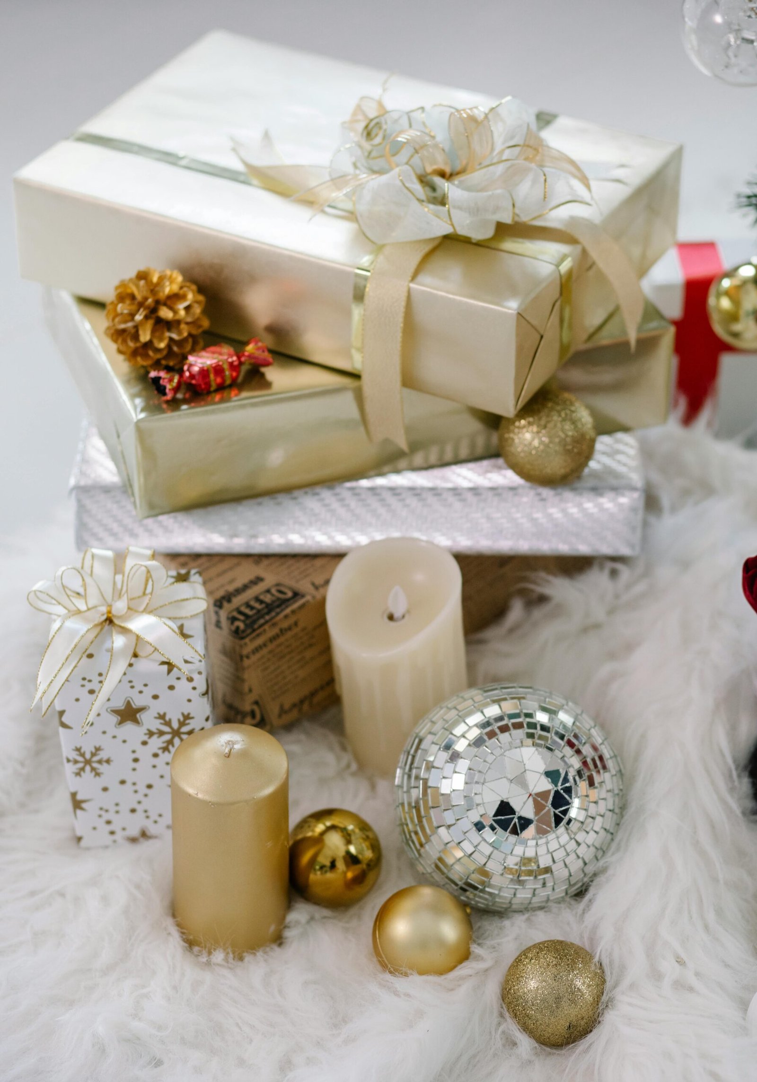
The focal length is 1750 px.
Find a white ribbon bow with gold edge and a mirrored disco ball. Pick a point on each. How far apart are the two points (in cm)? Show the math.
White ribbon bow with gold edge: at (433, 205), depth ≈ 110.4 cm
Mirrored disco ball: at (508, 797), depth ≈ 98.4 cm
Offset across the image ≈ 35.7 cm
Depth offset = 110.4 - 98.4 = 12.0 cm
Straight-line distance = √(offset across the image² + depth offset²) = √(35.7² + 12.0²) = 37.7 cm
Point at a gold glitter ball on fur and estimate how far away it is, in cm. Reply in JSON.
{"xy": [555, 992], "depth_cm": 94.7}
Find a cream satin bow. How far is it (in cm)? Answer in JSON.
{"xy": [113, 616], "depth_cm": 100.4}
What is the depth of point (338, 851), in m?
1.022
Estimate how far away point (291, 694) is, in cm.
113.8
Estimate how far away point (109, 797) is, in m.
1.054
